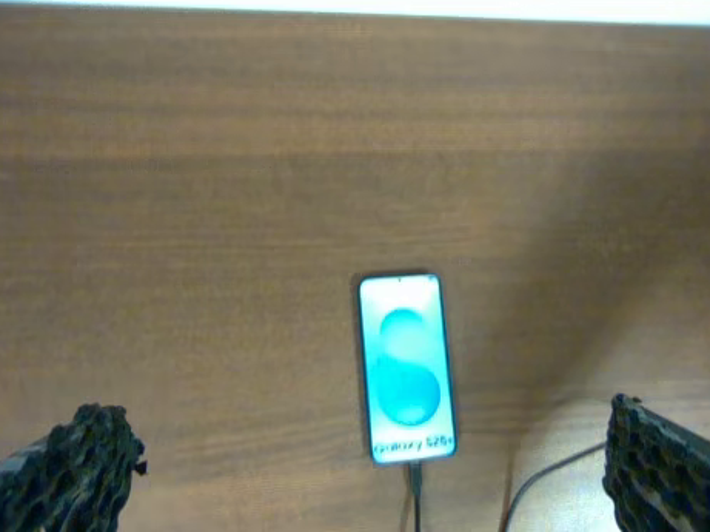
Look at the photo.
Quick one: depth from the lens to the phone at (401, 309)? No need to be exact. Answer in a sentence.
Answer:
In camera coordinates, the phone at (401, 309) has a depth of 45 cm.
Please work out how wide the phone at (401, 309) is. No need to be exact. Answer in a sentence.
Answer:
To grasp the phone at (401, 309), the gripper must open about 8 cm.
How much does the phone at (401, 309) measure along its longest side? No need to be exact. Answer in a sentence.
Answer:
The longest visible dimension of the phone at (401, 309) is 16 cm.
